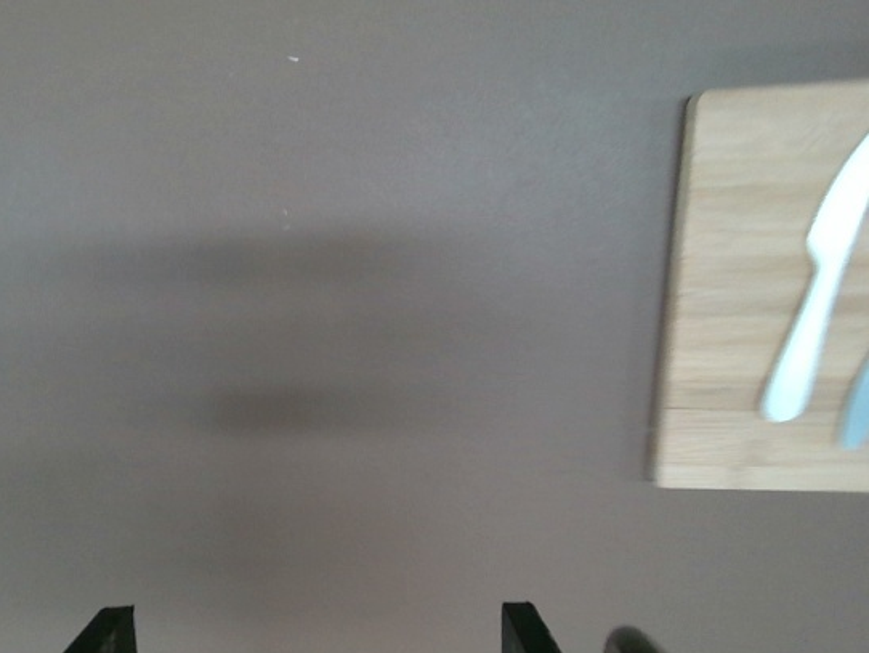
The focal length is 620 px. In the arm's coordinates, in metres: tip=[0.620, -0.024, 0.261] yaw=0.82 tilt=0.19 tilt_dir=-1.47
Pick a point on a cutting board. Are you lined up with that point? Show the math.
Cutting board: pixel (767, 151)
Going straight down, the gripper lands at: (388, 378)
Error right in the image ≈ 0.211 m
Error up in the image ≈ 0.136 m
Image right, in the arm's axes = (cos(yaw), sin(yaw)) = (cos(0.82), sin(0.82)) = (0.682, 0.731)
Image up, in the arm's axes = (-sin(yaw), cos(yaw)) = (-0.731, 0.682)
Move = error right * image right + error up * image up = 0.211 * (0.682, 0.731) + 0.136 * (-0.731, 0.682) = (0.044, 0.247) m
Goal = tip + move = (0.620, -0.024) + (0.044, 0.247) = (0.664, 0.223) m
Length of the move = sqrt(0.044^2 + 0.247^2) = 0.251 m
Lined up (within 0.02 m)? 0.251 >= 0.02, so no
